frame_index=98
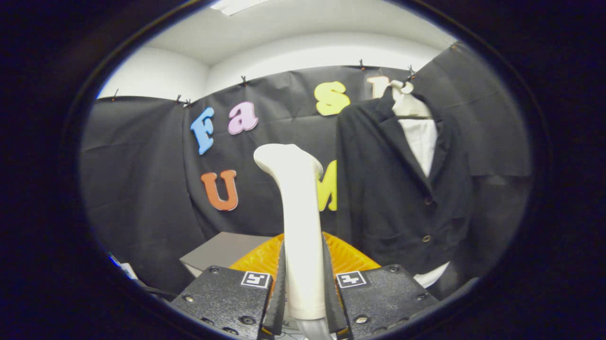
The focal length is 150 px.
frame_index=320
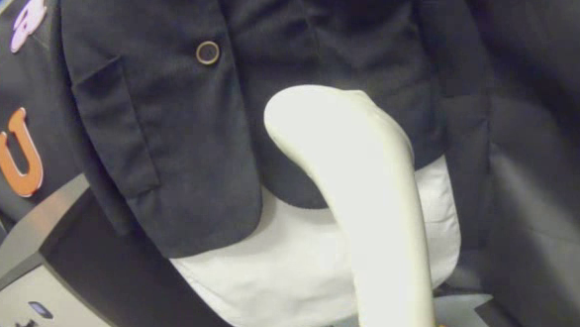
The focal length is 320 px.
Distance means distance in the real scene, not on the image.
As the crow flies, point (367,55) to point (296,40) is 5.7 centimetres.
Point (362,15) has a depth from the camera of 22.3 centimetres.
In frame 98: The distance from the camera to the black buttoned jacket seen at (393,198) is 30.6 centimetres.
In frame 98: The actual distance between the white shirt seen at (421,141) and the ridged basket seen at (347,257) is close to 36.4 centimetres.
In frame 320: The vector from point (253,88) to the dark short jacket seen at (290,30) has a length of 5.7 centimetres.
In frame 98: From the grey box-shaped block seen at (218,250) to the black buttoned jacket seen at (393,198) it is 59.5 centimetres.
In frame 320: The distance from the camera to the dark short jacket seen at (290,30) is 22.5 centimetres.
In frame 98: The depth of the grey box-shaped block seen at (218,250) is 41.8 centimetres.
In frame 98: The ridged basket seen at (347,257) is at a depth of 8.7 centimetres.
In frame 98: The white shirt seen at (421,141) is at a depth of 29.2 centimetres.
